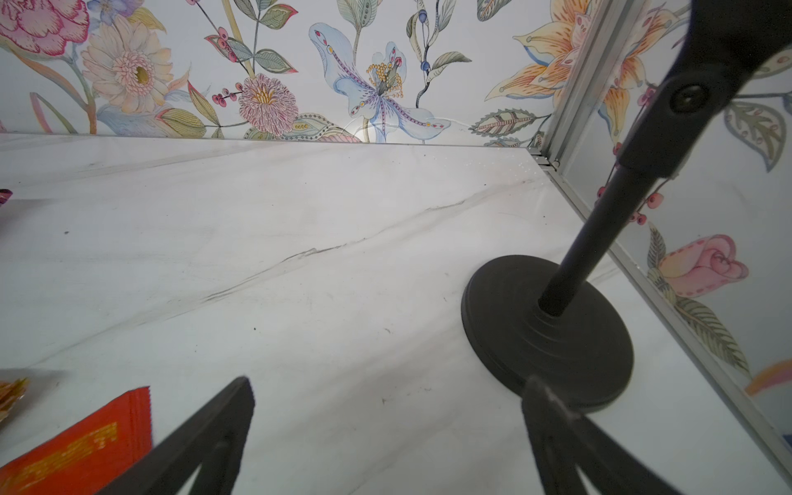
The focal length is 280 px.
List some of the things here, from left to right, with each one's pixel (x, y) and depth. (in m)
red packet: [82, 459], 0.139 m
black round-base stand: [584, 353], 0.181 m

